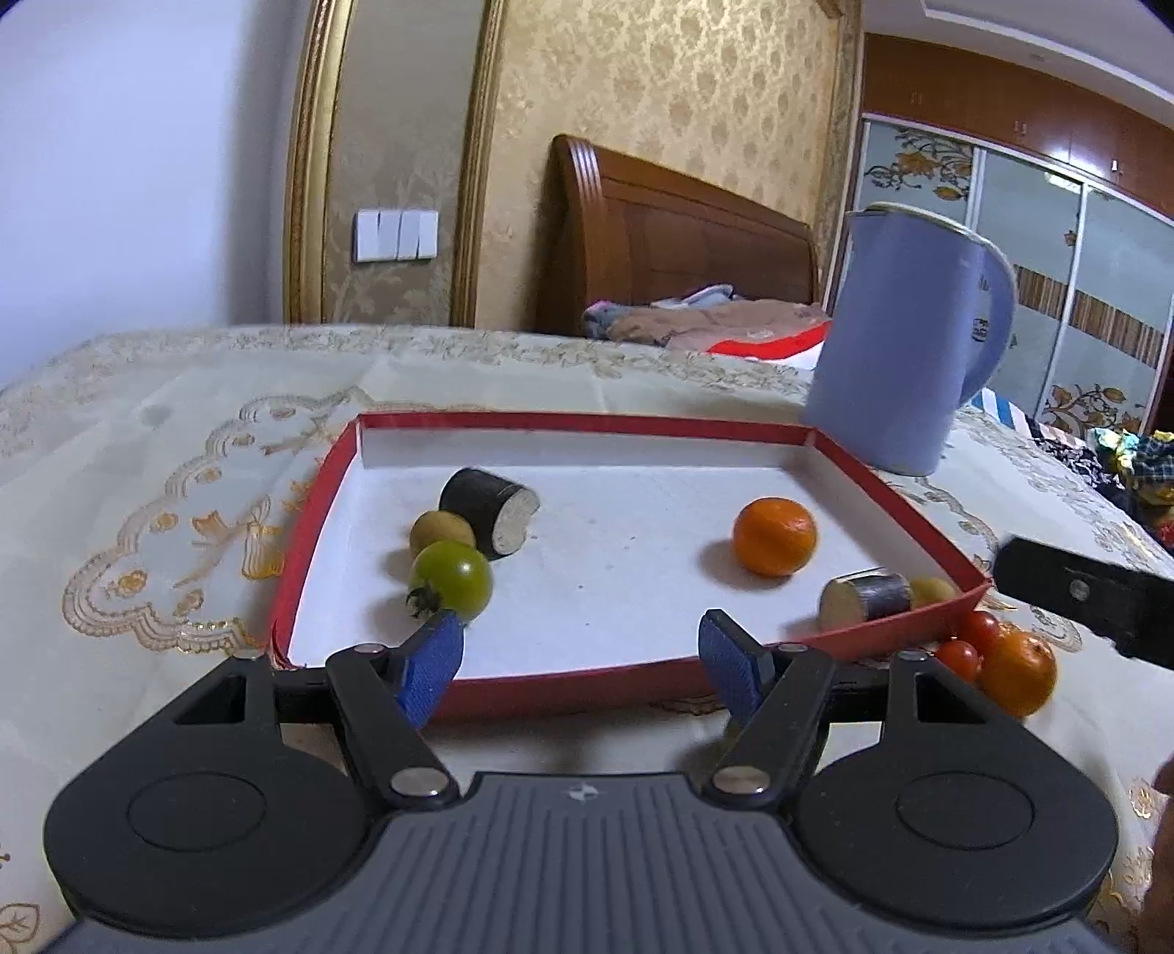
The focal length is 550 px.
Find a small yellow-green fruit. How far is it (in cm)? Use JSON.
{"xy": [440, 528], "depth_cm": 23.2}
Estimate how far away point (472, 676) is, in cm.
19.5
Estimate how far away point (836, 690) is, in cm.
8.6
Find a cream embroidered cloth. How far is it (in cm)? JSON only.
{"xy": [183, 468], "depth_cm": 28.6}
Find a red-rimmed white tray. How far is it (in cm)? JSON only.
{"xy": [469, 423], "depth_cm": 32.1}
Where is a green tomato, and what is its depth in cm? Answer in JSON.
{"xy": [453, 580], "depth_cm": 20.0}
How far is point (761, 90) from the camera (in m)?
1.684
